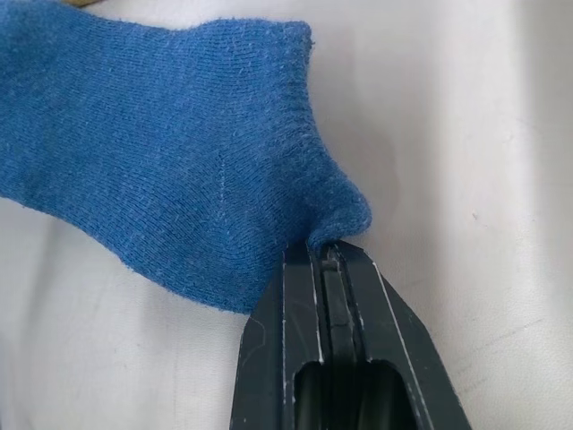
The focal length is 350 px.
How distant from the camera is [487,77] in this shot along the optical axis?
10.8 centimetres

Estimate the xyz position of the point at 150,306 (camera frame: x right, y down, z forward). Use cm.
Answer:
(-4.1, 2.9, 11.1)

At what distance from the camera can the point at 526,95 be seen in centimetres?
10.4

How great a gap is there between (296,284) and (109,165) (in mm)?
70

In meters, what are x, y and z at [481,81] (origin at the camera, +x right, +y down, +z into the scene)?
(0.062, -0.041, 0.108)

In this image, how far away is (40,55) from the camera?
0.116m

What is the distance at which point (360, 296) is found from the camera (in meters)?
0.067

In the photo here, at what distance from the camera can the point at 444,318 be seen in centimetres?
9.1

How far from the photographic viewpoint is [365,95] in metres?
0.113

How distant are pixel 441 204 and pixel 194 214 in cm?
6.9

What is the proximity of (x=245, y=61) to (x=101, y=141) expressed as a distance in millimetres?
50

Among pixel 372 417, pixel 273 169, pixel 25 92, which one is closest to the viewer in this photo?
pixel 372 417

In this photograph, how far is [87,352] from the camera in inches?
4.48

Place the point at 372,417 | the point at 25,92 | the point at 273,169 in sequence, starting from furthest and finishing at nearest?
the point at 25,92, the point at 273,169, the point at 372,417

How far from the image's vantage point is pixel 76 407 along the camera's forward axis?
0.111 meters

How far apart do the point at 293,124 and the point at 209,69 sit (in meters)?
0.034

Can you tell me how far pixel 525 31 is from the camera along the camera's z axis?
109 mm

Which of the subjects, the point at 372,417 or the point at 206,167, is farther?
the point at 206,167

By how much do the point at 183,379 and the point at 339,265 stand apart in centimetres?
6.3

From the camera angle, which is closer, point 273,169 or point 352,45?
point 273,169

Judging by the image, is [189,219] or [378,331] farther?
[189,219]

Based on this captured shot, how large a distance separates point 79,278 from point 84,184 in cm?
3.7

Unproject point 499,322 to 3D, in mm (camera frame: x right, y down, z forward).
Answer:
(55, 27, 88)
